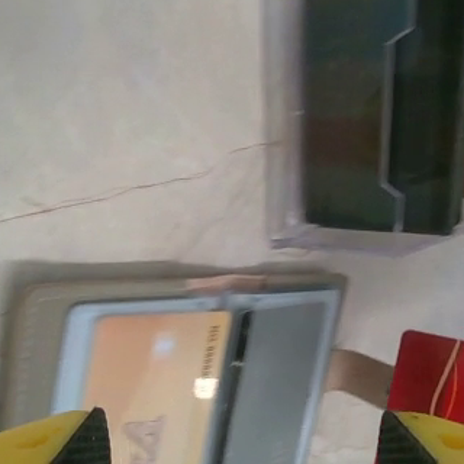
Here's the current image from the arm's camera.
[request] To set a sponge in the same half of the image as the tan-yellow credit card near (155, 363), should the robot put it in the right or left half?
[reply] left
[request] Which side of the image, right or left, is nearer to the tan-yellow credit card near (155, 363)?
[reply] left
